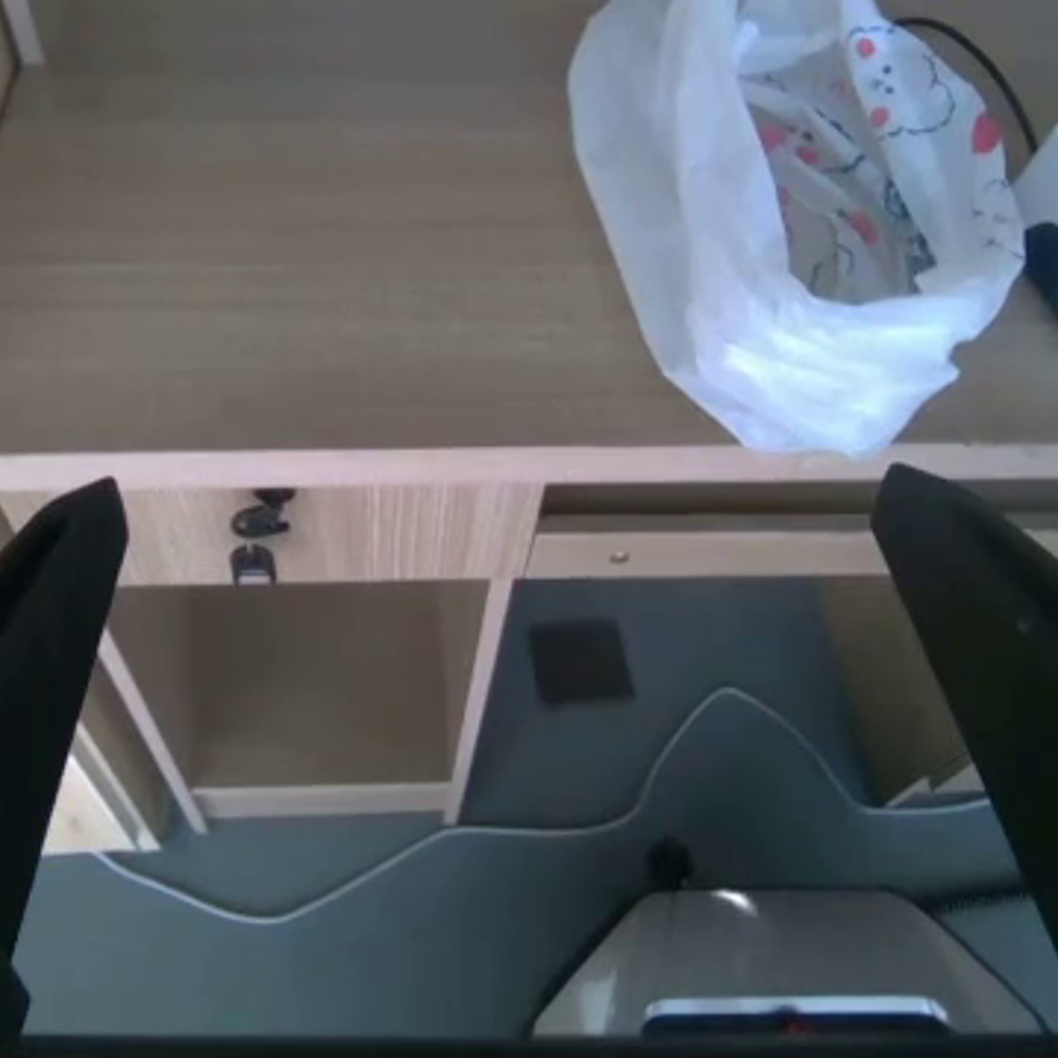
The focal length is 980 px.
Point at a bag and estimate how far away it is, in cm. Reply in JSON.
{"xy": [806, 142], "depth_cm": 61.9}
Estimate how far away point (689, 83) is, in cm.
49.3
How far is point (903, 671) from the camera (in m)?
1.089
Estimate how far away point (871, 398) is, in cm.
43.8
